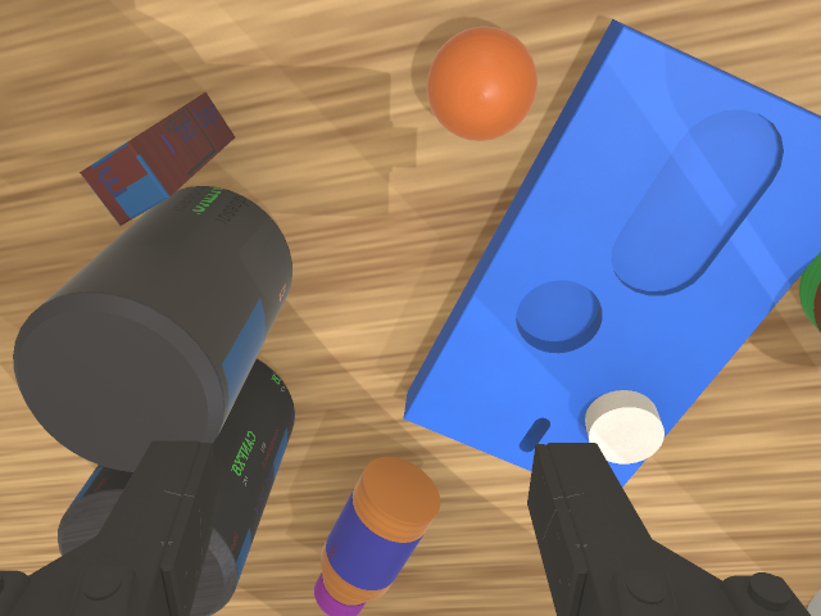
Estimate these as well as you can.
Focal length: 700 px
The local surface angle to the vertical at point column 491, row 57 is 50 deg.
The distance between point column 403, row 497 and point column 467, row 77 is 8 in.
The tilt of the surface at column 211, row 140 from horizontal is 90 deg.
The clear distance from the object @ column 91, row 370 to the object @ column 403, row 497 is 4 in.
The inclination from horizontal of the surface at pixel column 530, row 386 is 0 deg.
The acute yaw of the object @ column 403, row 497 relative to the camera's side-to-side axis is 67 deg.
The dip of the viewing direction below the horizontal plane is 61 deg.
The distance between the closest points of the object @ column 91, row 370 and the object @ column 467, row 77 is 3 in.
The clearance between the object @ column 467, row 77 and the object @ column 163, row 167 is 3 in.
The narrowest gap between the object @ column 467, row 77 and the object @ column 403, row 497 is 7 in.
